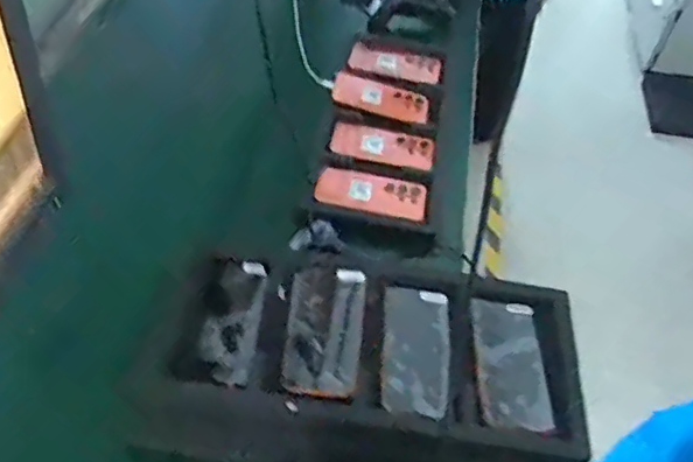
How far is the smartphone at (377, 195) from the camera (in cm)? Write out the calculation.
Edges: (315, 184), (426, 206)
True size across the view ≈ 18.3 cm
Size in the image = sqrt((426 - 315)^2 + (206 - 184)^2) = 113 px
Focal length ≈ 650 px
Depth = focal length * true size / size in the image = 650 * 18.3 / 113 = 105.3 cm
